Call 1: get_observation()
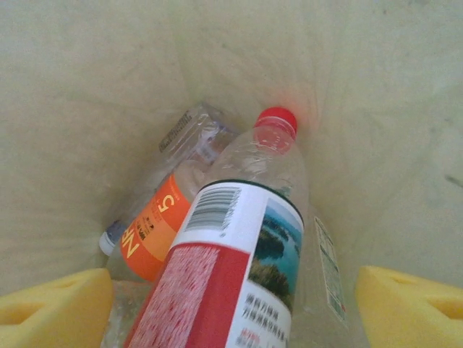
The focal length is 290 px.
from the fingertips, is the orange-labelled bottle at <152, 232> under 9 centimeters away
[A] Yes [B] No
B
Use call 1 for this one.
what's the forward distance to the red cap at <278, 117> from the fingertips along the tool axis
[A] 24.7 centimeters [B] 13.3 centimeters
B
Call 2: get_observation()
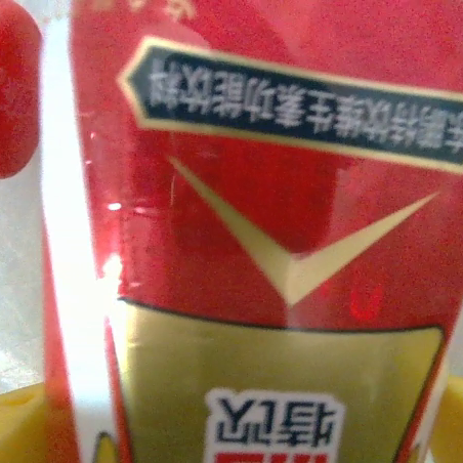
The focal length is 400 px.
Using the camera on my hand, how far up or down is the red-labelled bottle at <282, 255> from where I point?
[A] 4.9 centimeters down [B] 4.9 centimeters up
B
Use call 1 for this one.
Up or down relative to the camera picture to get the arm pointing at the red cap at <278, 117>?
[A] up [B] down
A
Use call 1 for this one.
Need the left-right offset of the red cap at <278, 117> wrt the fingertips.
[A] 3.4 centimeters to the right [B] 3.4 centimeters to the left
A
